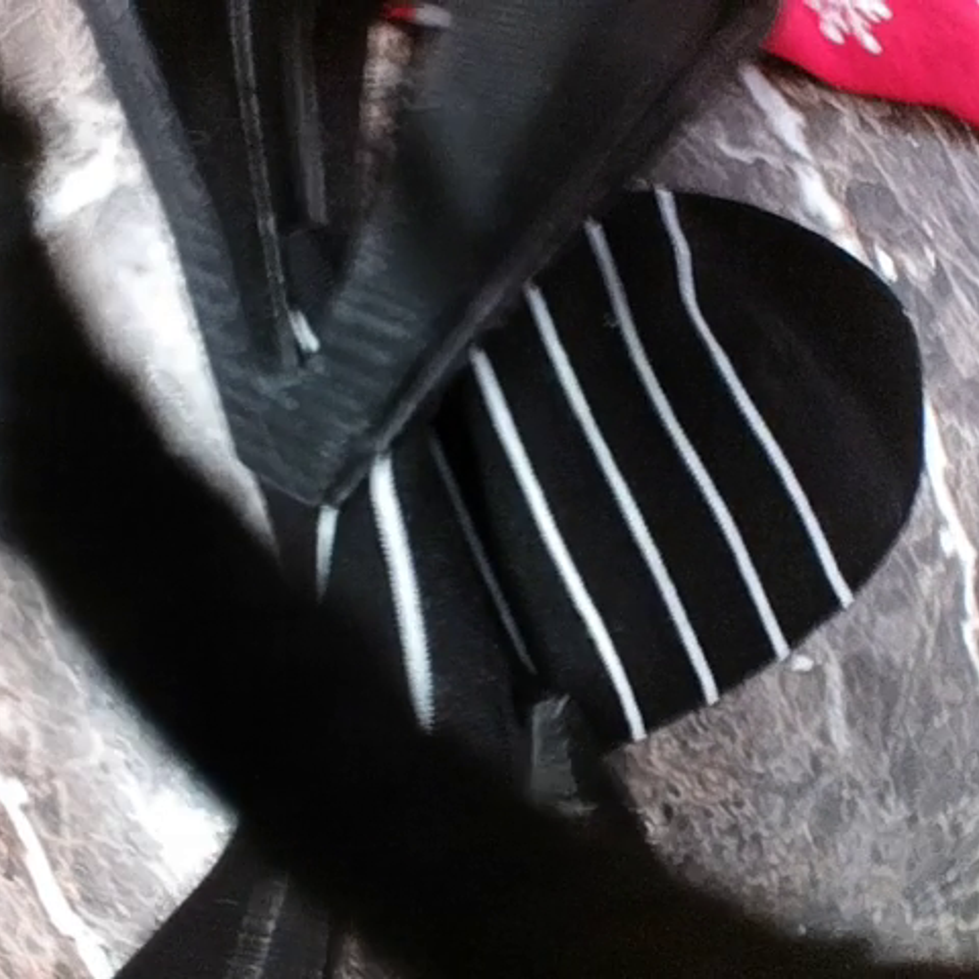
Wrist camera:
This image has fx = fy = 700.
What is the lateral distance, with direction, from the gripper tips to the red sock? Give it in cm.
right: 9 cm
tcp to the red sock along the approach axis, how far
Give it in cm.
8 cm
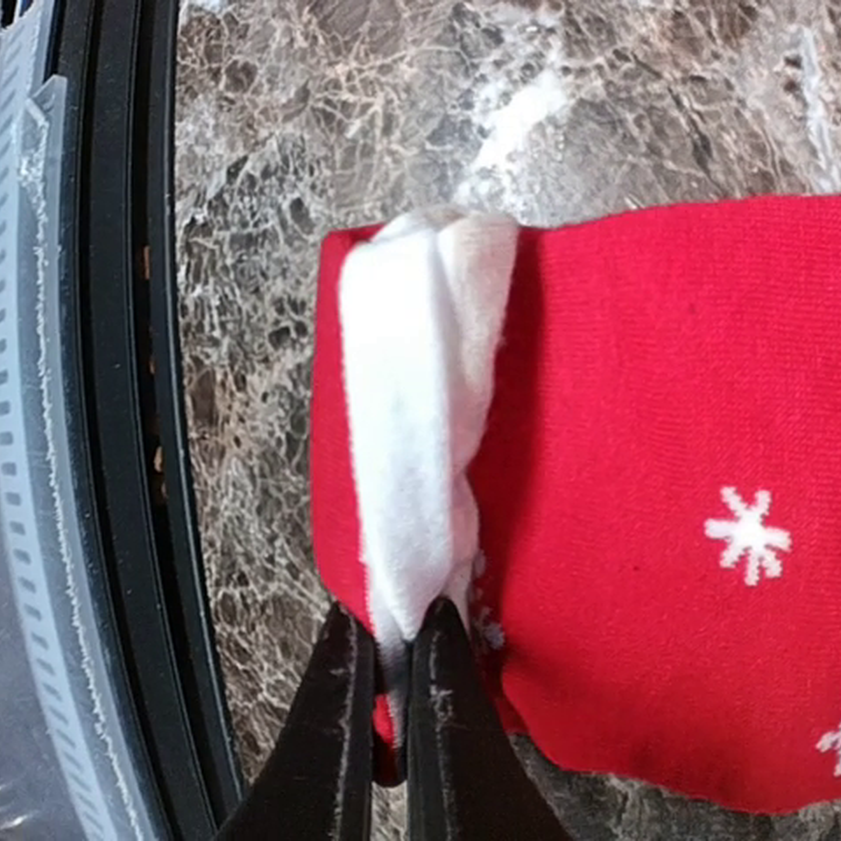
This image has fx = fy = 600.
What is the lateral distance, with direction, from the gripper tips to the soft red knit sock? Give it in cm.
right: 4 cm
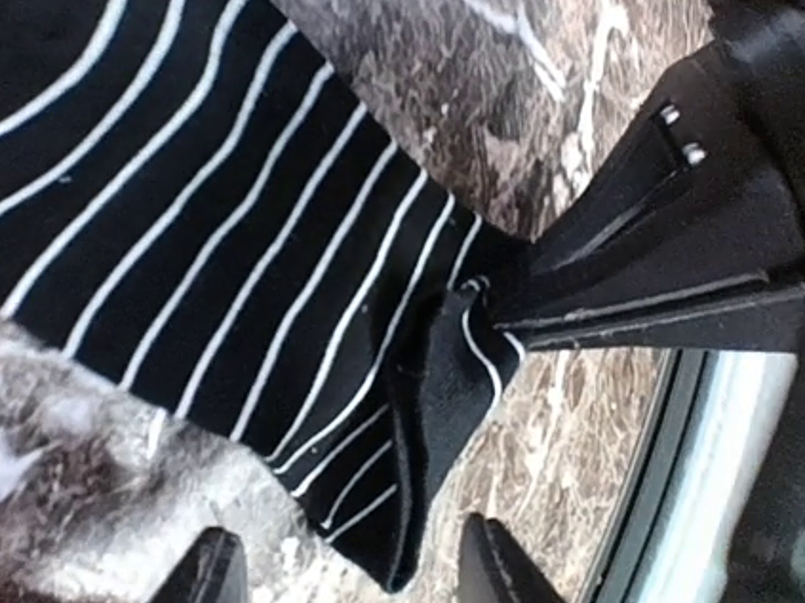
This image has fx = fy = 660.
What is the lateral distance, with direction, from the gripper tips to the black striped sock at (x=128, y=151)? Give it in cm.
left: 4 cm
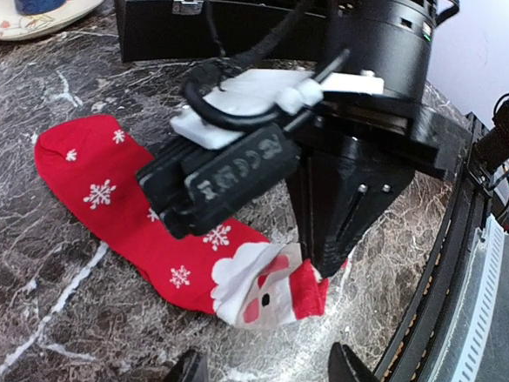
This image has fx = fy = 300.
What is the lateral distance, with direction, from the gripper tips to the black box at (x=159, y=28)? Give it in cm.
left: 11 cm
